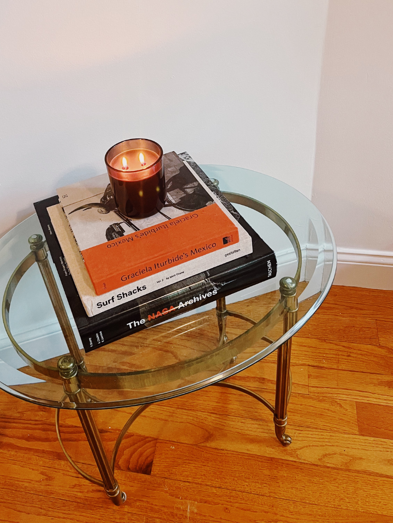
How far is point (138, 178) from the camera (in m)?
0.724
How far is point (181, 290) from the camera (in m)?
0.658
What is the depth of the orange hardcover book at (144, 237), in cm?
69.3
